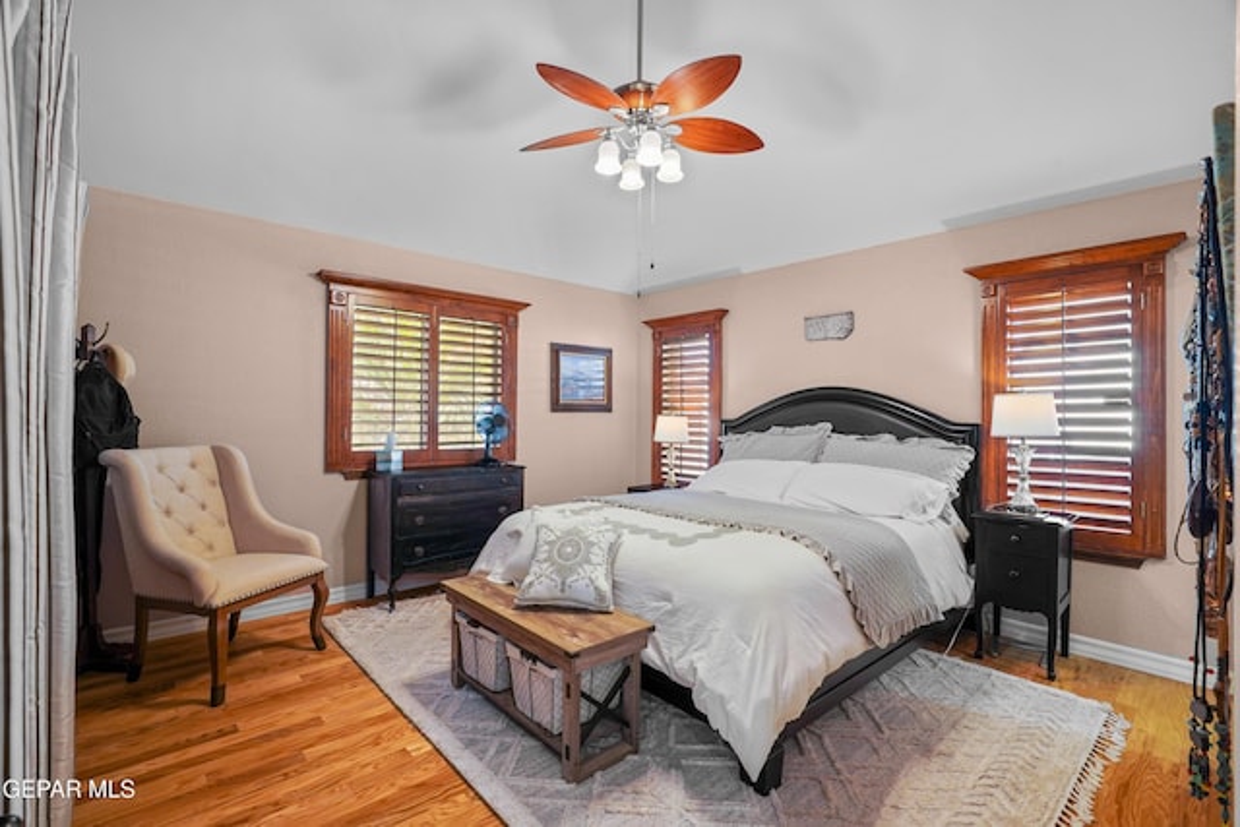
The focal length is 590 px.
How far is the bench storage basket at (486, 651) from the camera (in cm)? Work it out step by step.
Opposite edges: (457, 612), (508, 689)
Real size ≈ 41.2 cm
Size in pixels = √((508 - 457)² + (689 - 612)²) = 92 px
Depth = focal length · real size / size in pixels = 590 · 41.2 / 92 = 264.2 cm
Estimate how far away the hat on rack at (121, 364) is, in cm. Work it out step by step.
Opposite edges: (102, 345), (135, 378)
Real size ≈ 23.8 cm
Size in pixels = √((135 - 102)² + (378 - 345)²) = 47 px
Depth = focal length · real size / size in pixels = 590 · 23.8 / 47 = 298.8 cm
